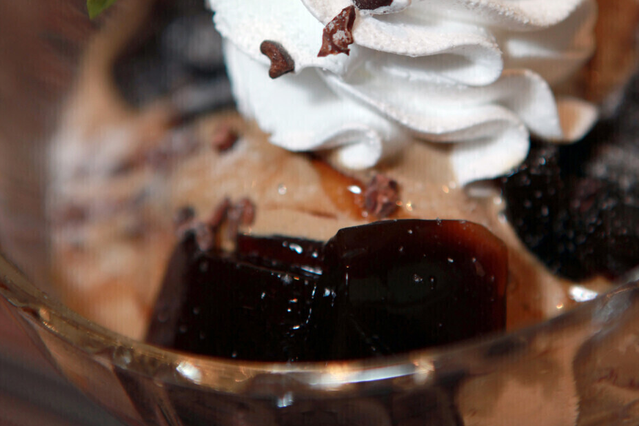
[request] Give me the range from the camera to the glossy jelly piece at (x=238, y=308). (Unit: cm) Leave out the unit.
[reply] 18
